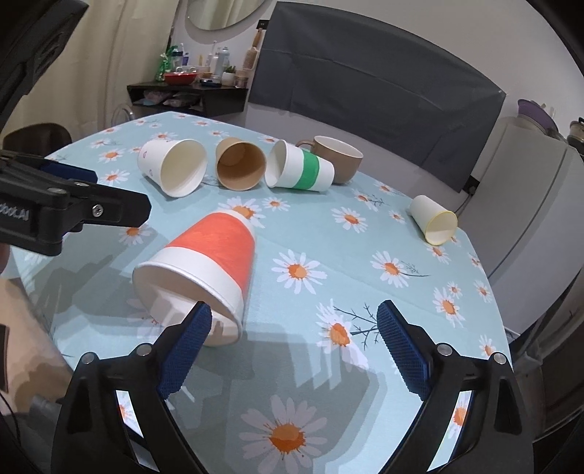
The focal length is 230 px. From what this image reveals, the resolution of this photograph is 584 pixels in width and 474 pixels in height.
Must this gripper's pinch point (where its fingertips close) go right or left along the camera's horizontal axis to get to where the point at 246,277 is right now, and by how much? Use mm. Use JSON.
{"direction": "left", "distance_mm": 31}

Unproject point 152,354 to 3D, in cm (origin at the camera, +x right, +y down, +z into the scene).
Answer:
(-5.2, 4.2, 6.4)

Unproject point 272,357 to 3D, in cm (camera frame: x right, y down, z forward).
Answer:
(-1.4, 8.5, 15.2)

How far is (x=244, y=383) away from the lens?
5.13 inches

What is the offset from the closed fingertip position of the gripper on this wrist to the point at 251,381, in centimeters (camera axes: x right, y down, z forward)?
(-2.9, 6.0, 0.4)

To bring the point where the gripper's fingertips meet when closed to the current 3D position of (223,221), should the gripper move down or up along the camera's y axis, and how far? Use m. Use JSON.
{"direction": "up", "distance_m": 0.053}

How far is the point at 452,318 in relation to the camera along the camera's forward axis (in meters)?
0.230

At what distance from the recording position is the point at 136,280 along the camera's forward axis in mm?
113

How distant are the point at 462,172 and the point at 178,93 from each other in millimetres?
1395

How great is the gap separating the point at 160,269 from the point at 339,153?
13.08 inches

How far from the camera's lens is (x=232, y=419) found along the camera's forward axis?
4.26 inches

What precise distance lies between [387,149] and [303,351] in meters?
0.991

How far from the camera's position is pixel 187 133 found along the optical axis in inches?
17.20

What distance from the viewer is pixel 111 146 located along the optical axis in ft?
1.047

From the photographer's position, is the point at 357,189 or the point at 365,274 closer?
the point at 365,274

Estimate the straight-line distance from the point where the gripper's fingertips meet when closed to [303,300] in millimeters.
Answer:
73

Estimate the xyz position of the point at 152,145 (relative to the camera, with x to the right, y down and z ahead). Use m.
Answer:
(-0.184, -0.129, 0.236)

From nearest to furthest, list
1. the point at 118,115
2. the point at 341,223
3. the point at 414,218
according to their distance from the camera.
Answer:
the point at 341,223
the point at 414,218
the point at 118,115

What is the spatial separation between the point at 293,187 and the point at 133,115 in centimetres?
95.9

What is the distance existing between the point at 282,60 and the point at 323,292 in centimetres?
109.4

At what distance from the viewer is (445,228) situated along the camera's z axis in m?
0.346

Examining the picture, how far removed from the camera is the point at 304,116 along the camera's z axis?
94.7 cm

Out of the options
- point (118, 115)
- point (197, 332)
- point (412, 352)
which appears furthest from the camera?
point (118, 115)

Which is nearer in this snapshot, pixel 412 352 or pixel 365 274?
pixel 412 352

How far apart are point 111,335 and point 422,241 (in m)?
0.448

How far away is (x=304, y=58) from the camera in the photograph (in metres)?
0.772

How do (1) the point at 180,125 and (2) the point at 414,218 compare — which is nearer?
(2) the point at 414,218
